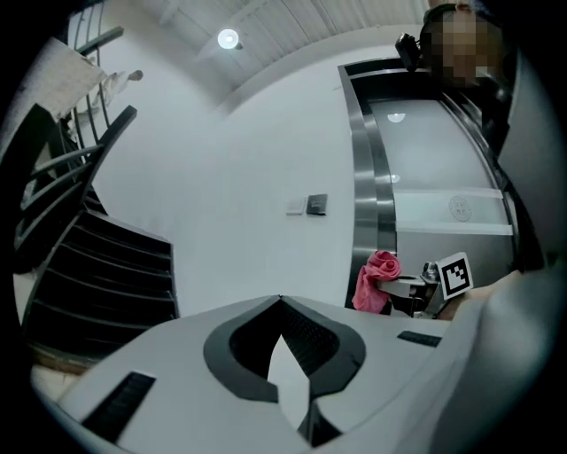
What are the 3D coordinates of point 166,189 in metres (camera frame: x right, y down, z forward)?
(-2.032, -0.611, 1.884)

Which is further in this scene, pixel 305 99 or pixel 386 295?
pixel 305 99

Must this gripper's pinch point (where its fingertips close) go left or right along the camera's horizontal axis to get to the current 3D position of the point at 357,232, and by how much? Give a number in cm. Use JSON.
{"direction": "right", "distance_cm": 22.2}

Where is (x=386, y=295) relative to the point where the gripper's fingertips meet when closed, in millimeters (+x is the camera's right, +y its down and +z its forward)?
(206, 94, 107)

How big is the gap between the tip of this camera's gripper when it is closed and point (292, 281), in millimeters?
409

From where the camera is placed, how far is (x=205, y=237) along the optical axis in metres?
0.949

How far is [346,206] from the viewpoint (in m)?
0.472

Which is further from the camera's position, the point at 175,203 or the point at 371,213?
the point at 175,203

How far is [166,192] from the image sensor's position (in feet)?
6.113

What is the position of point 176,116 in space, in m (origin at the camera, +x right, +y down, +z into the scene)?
(-2.310, -2.344, 1.976)

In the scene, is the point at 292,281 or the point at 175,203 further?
the point at 175,203

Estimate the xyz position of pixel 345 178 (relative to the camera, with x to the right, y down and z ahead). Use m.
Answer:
(0.260, -0.188, 0.510)

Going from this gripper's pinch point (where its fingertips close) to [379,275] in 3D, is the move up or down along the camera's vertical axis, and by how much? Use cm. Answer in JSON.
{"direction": "down", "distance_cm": 4.8}

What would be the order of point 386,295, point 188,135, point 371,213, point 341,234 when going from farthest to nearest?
1. point 188,135
2. point 341,234
3. point 371,213
4. point 386,295

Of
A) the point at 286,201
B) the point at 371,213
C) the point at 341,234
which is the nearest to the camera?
the point at 371,213

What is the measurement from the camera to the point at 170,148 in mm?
1903

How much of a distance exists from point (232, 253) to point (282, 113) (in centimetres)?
128.9

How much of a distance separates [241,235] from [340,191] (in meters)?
0.551

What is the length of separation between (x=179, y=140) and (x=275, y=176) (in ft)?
9.125

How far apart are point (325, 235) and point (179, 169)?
8.895ft

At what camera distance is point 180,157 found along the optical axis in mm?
2123

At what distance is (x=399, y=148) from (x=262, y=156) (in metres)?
0.888

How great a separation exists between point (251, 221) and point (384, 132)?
101.6 cm

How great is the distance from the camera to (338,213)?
480mm

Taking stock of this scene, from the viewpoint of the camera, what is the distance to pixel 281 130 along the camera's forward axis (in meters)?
0.921

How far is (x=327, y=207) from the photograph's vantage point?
0.515m

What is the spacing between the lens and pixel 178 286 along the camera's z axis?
1018 millimetres
